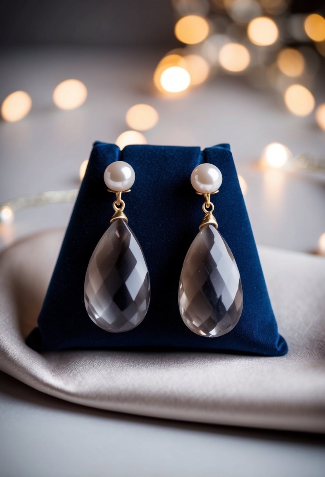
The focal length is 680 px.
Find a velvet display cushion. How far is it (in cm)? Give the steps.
Position in the image: (163, 254)
Edges: (28, 337), (247, 214)
Size in pixels = sqrt((247 - 28)**2 + (337 - 214)**2) = 251 px
Actual size ~ 7.4 cm
Depth = focal length * actual size / size in pixels = 680 * 7.4 / 251 = 20.0 cm
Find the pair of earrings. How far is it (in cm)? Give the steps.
Position in the image: (131, 272)
Edges: (95, 248), (241, 289)
Size in pixels = sqrt((241 - 95)**2 + (289 - 248)**2) = 152 px
Actual size ~ 4.2 cm
Depth = focal length * actual size / size in pixels = 680 * 4.2 / 152 = 18.8 cm
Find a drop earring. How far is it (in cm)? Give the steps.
Position in the image: (209, 269)
Edges: (205, 163), (211, 337)
Size in pixels = sqrt((211 - 205)**2 + (337 - 163)**2) = 174 px
Actual size ~ 4.8 cm
Depth = focal length * actual size / size in pixels = 680 * 4.8 / 174 = 18.8 cm
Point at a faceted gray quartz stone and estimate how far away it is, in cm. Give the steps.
Position in the image: (117, 280)
Edges: (115, 332), (118, 218)
Size in pixels = sqrt((118 - 115)**2 + (332 - 218)**2) = 114 px
Actual size ~ 3.1 cm
Depth = focal length * actual size / size in pixels = 680 * 3.1 / 114 = 18.5 cm
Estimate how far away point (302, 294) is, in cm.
22.3
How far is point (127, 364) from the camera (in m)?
0.20
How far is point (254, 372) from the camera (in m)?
0.19
